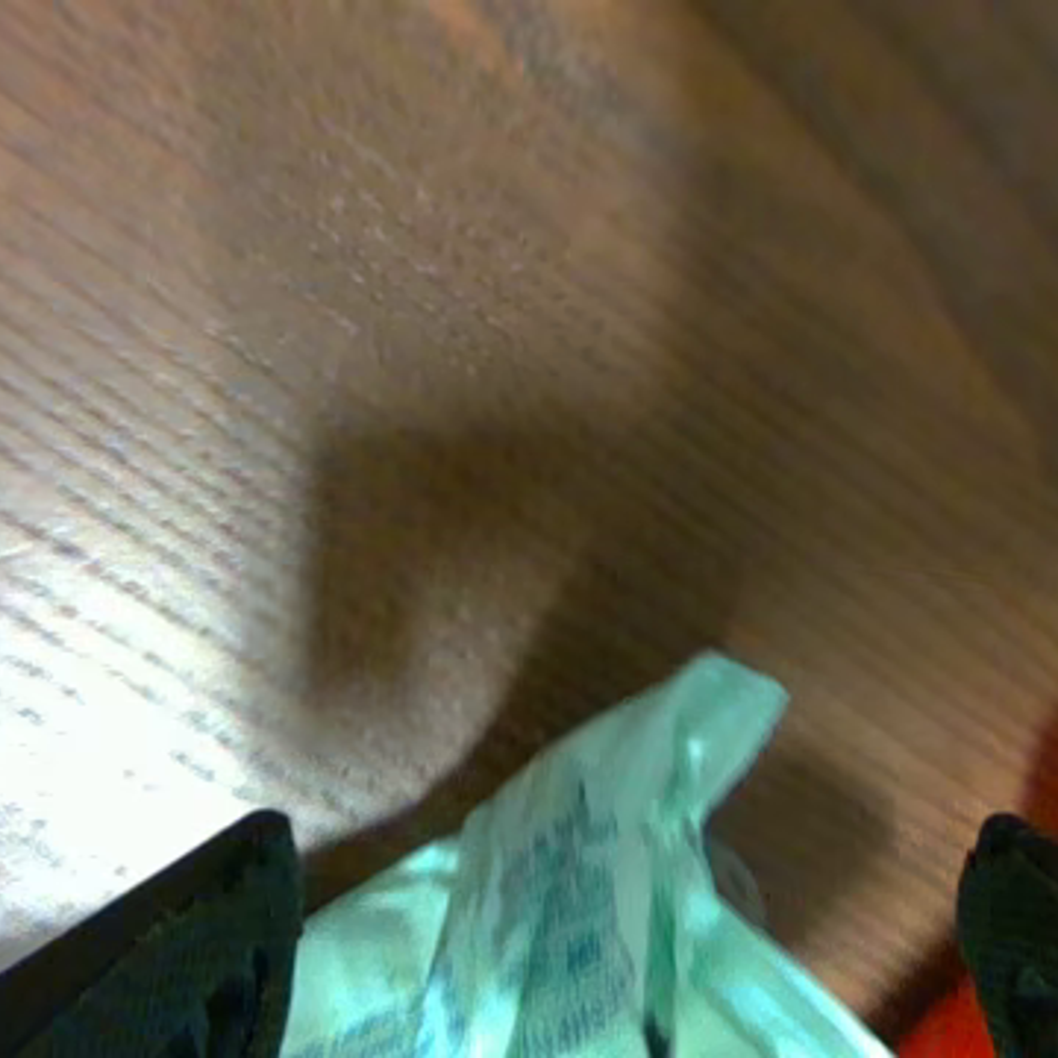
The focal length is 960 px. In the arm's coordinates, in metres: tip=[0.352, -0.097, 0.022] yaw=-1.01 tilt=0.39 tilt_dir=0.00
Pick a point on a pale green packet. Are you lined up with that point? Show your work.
Pale green packet: at (574, 968)
Spot straight below the gripper: (581, 791)
Gap right in the picture ≈ -0.003 m
Gap up in the picture ≈ -0.016 m
Picture right, in the arm's axes = (cos(yaw), sin(yaw)) = (cos(-1.01), sin(-1.01)) = (0.532, -0.847)
Picture up, in the arm's axes = (-sin(yaw), cos(yaw)) = (0.847, 0.532)
Move = gap right × picture right + gap up × picture up = -0.003 × (0.532, -0.847) + (-0.016) × (0.847, 0.532) = (-0.015, -0.006) m
New position = tip + move = (0.352, -0.097) + (-0.015, -0.006) = (0.337, -0.103) m
Length of the move = √((-0.015)² + (-0.006)²) = 0.016 m
Lined up (within 0.02 m)? 0.016 < 0.02, so yes
